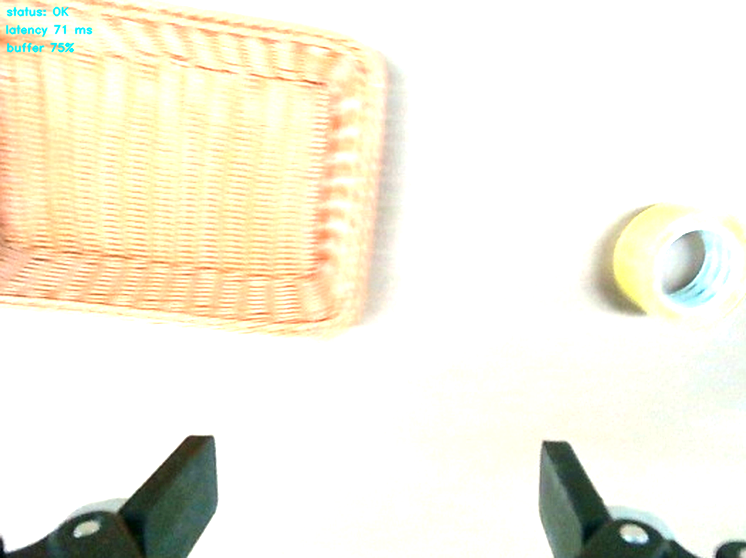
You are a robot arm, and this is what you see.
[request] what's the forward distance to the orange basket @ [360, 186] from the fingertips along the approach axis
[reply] 0.273 m
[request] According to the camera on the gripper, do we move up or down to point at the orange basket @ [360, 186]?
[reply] Up
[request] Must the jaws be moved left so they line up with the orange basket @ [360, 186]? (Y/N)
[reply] Y
